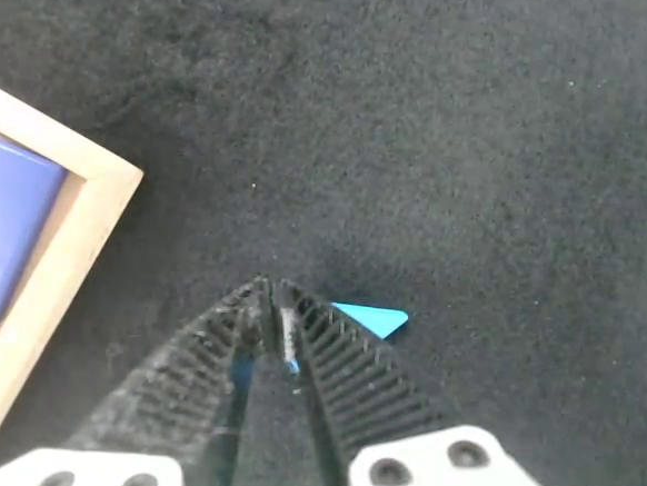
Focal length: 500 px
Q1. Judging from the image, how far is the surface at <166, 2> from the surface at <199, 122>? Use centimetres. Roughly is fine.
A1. 4 cm or so.

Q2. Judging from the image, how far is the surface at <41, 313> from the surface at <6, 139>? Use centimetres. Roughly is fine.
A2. 5 cm or so.

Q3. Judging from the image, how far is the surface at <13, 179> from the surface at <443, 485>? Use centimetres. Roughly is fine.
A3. 13 cm or so.

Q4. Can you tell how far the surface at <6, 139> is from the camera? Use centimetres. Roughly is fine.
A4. Its depth is about 14 cm.

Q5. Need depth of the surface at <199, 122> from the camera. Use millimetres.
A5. Estimated at 146 mm.

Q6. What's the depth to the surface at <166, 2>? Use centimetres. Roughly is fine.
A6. I'd say 14 cm.

